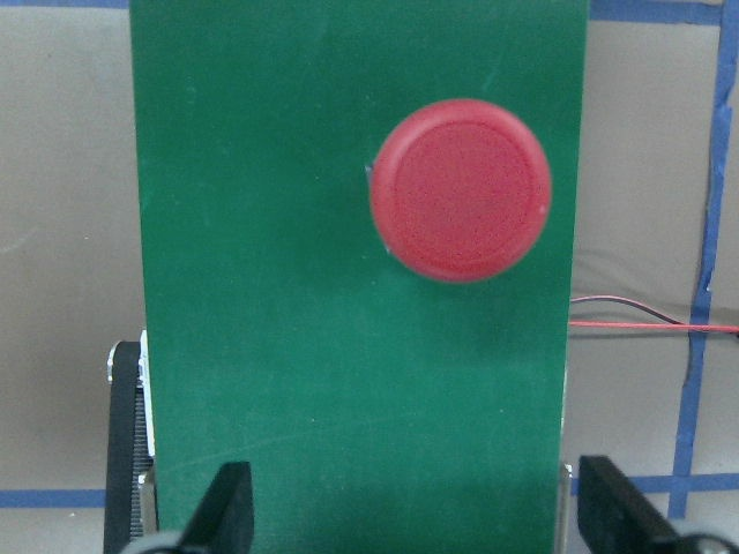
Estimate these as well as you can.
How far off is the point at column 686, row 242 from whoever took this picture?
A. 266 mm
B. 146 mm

A

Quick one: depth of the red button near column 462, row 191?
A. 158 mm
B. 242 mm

A

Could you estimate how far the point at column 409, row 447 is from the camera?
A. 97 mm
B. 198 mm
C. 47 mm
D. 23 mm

B

